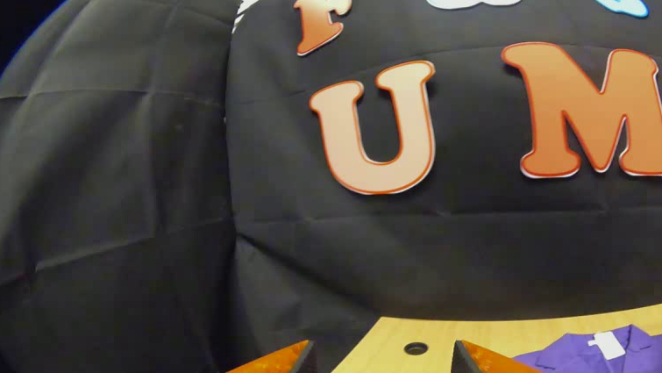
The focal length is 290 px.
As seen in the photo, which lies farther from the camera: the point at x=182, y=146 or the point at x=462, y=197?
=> point at x=182, y=146
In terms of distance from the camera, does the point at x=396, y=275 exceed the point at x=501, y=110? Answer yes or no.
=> yes
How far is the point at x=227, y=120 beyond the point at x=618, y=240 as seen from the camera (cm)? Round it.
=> 51
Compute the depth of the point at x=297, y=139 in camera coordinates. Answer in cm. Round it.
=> 76
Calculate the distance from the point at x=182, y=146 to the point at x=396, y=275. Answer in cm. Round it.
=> 72
